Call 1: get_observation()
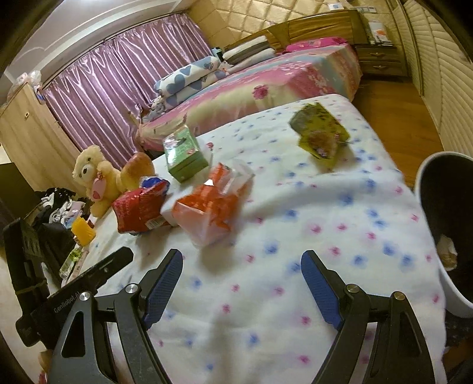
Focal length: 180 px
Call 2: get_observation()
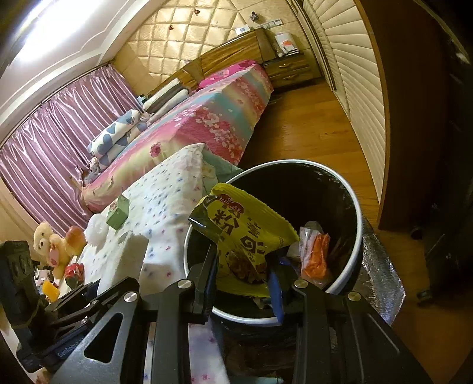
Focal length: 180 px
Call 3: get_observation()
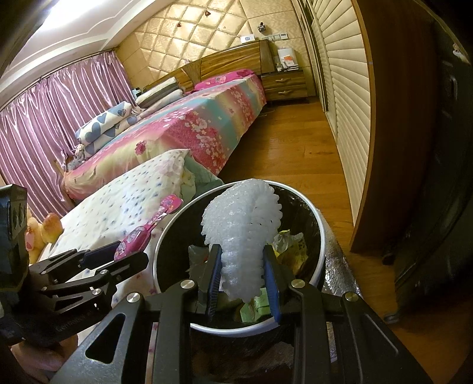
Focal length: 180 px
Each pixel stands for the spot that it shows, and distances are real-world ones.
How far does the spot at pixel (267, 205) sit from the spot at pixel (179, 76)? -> Approx. 123.7 inches.
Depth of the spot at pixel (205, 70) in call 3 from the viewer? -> Approx. 86.4 inches.
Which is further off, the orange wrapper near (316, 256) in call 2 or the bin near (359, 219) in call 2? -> The orange wrapper.
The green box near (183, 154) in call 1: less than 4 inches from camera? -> No.
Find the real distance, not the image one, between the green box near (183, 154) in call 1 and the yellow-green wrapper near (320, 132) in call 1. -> Approx. 6.6 inches.
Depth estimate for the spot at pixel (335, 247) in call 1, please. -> Approx. 4.6 inches.
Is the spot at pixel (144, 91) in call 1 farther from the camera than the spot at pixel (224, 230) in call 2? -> Yes.
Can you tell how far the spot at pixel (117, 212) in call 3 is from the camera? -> Approx. 11.3 inches.
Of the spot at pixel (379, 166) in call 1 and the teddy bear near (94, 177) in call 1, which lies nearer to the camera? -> The spot at pixel (379, 166) in call 1.
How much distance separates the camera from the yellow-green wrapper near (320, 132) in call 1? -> Approx. 6.5 inches.
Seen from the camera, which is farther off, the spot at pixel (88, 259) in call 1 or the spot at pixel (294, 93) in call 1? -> The spot at pixel (294, 93) in call 1.
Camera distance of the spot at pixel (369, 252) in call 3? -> Approx. 20.6 inches.
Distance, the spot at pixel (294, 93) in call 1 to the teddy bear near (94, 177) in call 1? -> Approx. 27.3 inches.
